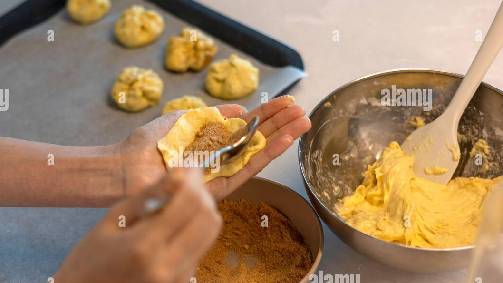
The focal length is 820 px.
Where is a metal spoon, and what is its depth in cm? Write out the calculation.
Position in the image: (218, 155)
Endpoints: (141, 216), (259, 121)
Apparent size = sqrt((259 - 141)^2 + (216 - 121)^2) = 151 px
True size ≈ 12.9 cm
Distance from the camera = focal length * true size / apparent size = 820 * 12.9 / 151 = 70.1 cm
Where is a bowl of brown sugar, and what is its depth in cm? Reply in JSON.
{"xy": [257, 258], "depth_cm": 76.1}
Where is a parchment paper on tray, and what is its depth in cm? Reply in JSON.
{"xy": [59, 117], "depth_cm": 97.4}
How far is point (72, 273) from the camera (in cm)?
57.3
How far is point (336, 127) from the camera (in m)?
0.817
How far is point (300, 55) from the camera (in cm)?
98.8
